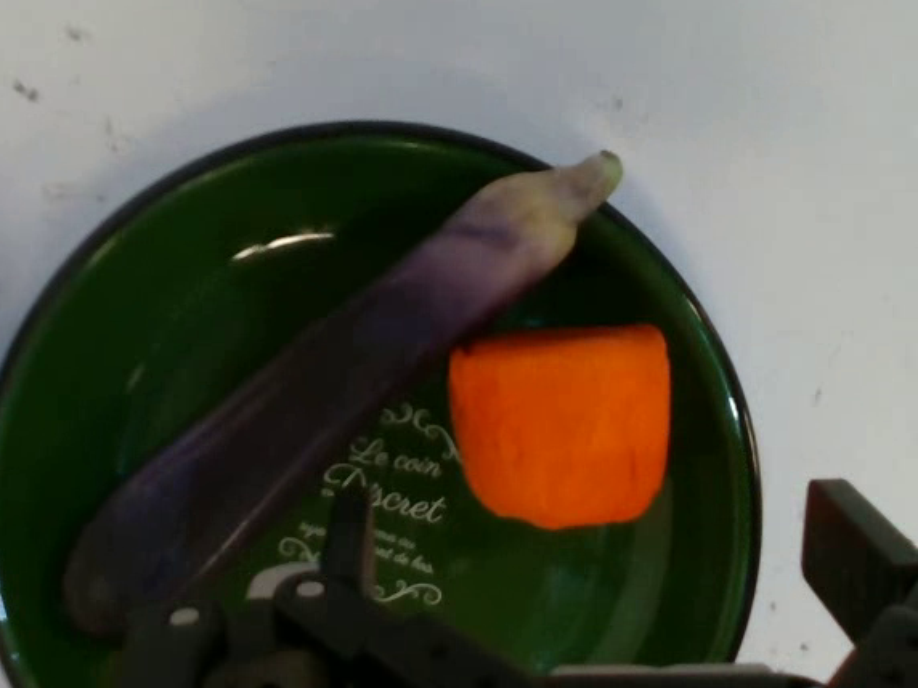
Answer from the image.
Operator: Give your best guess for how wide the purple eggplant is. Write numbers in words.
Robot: three centimetres
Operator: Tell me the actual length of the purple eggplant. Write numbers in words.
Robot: nineteen centimetres
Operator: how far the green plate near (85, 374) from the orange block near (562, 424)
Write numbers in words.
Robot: fourteen centimetres
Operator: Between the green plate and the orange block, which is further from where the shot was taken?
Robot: the green plate
